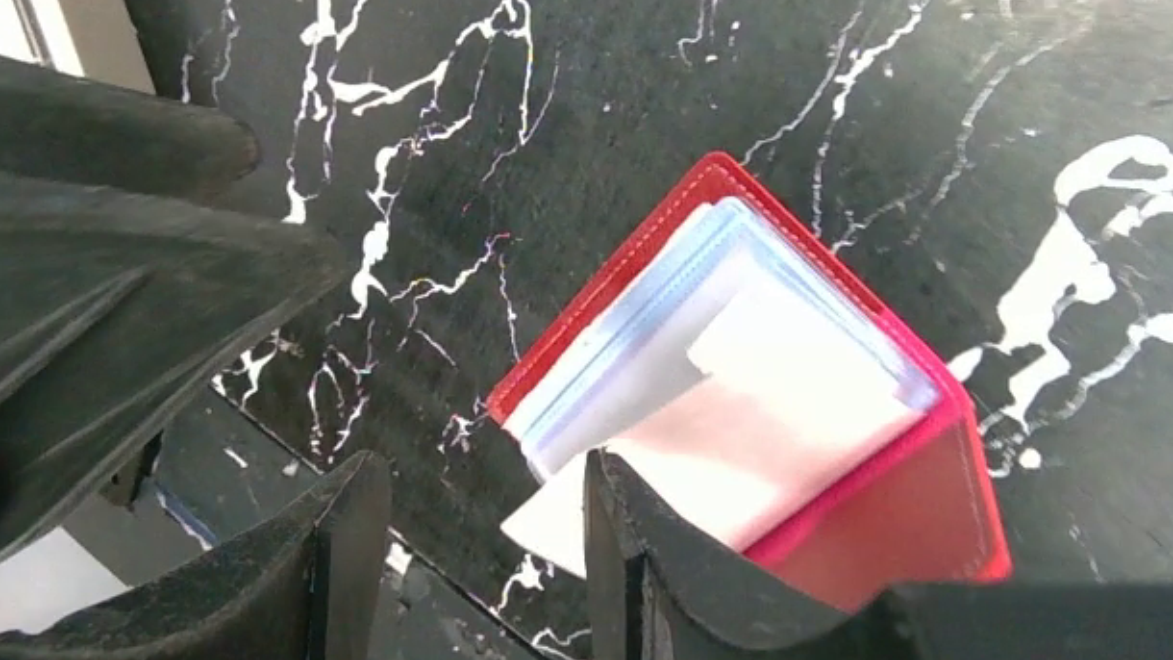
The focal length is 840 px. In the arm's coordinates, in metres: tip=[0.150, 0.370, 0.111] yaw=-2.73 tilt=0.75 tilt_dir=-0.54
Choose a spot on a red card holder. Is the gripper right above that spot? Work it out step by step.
Red card holder: at (898, 526)
Where the gripper would land: (634, 364)
Gap right in the picture ≈ 0.068 m
Gap up in the picture ≈ -0.022 m
Picture right, in the arm's axes = (cos(yaw), sin(yaw)) = (cos(-2.73), sin(-2.73)) = (-0.916, -0.400)
Picture up, in the arm's axes = (-sin(yaw), cos(yaw)) = (0.400, -0.916)
Move = gap right * picture right + gap up * picture up = 0.068 * (-0.916, -0.400) + (-0.022) * (0.400, -0.916) = (-0.071, -0.007) m
Target = tip + move = (0.150, 0.370) + (-0.071, -0.007) = (0.079, 0.363) m
Distance to move = sqrt((-0.071)^2 + (-0.007)^2) = 0.071 m
Lined up (within 0.02 m)? 0.071 >= 0.02, so no
